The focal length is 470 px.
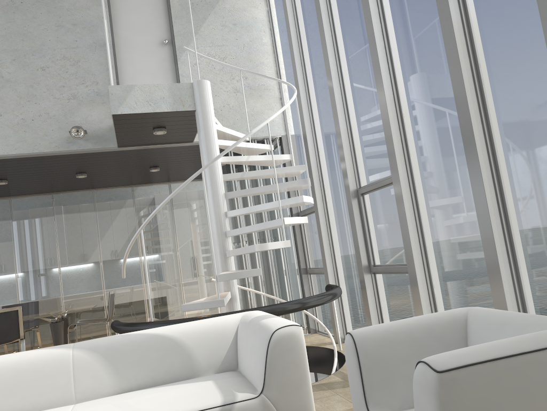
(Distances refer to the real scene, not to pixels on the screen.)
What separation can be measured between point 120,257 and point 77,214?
3.43 feet

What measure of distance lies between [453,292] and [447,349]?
1.50 metres

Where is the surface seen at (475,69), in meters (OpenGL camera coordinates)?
(1.27, 0.85, -2.99)

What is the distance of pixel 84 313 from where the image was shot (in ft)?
26.5

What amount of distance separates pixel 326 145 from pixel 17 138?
364 centimetres

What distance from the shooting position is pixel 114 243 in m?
8.36

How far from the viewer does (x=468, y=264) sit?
10.8 ft

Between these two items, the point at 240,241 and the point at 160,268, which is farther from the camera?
the point at 160,268

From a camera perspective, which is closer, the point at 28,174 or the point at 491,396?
the point at 491,396

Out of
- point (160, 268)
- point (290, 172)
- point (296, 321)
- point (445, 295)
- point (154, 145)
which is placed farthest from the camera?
point (160, 268)

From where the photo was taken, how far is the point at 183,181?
8823 mm

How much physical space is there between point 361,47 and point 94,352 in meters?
3.37

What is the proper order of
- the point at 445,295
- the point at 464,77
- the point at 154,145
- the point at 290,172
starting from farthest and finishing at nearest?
the point at 154,145, the point at 290,172, the point at 445,295, the point at 464,77

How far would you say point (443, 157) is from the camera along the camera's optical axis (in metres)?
3.42

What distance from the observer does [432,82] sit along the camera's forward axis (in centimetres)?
344

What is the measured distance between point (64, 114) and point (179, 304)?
4.07 metres

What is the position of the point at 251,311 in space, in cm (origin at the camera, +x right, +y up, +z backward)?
(-16, -76, -339)

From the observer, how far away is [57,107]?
19.0 ft

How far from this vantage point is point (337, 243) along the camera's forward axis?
539 centimetres

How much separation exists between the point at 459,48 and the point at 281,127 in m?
3.70

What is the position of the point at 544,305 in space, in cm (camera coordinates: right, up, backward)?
(154, -57, -270)

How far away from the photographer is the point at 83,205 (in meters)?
8.32

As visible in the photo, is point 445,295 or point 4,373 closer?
point 4,373
